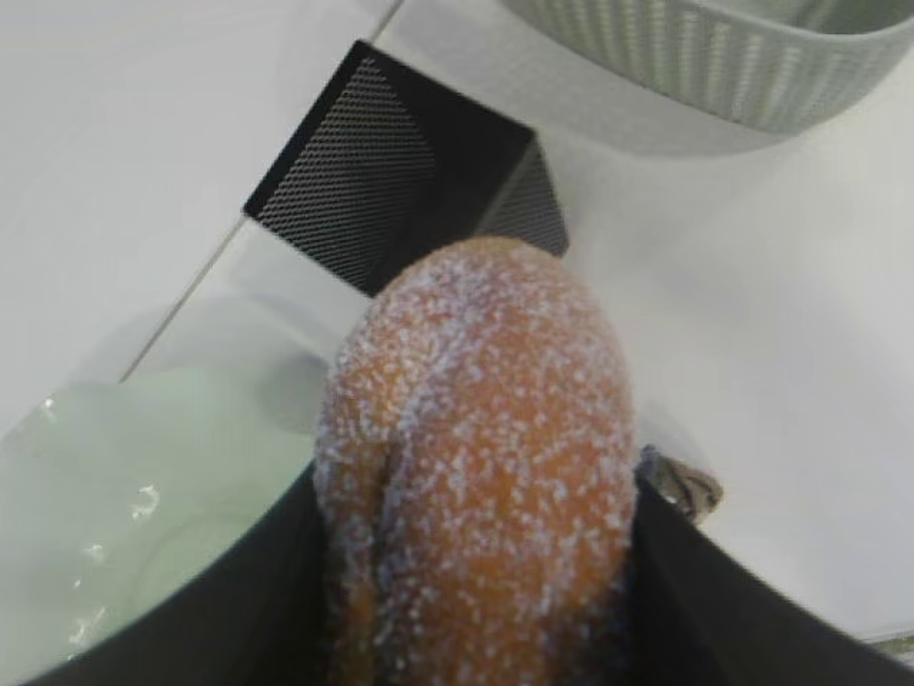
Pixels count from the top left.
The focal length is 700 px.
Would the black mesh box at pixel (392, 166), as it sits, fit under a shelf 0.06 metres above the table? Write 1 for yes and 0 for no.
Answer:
0
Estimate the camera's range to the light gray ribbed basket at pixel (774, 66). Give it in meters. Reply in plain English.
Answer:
0.238 metres, roughly.
